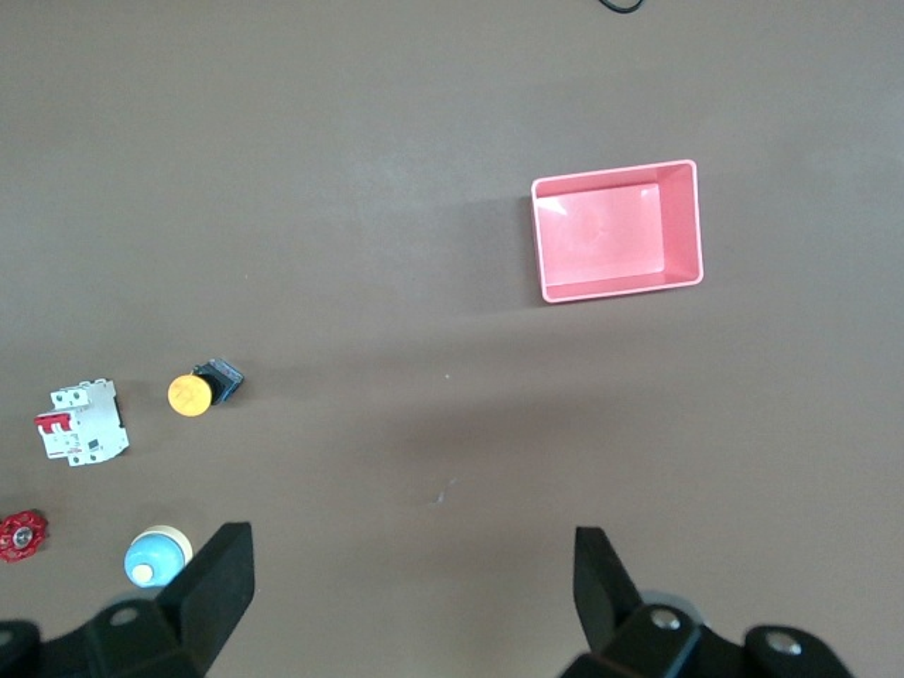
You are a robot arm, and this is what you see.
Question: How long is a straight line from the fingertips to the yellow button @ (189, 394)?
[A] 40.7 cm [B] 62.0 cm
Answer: A

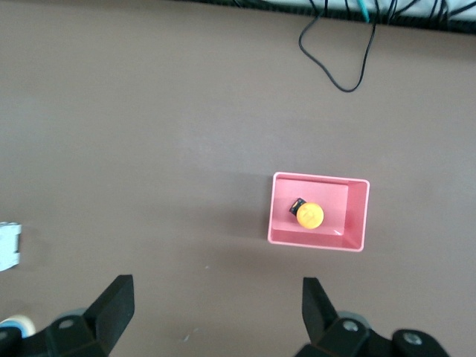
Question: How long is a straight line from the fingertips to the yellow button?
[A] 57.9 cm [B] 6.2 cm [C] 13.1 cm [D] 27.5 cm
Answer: D

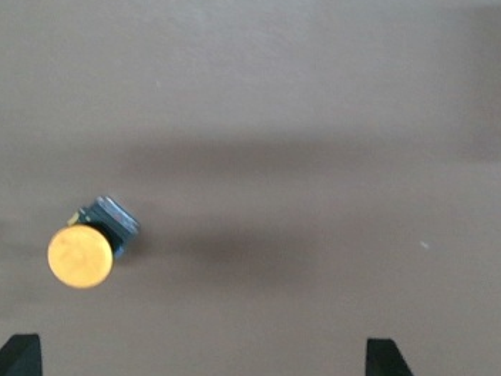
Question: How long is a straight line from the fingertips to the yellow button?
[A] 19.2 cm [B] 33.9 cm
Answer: A

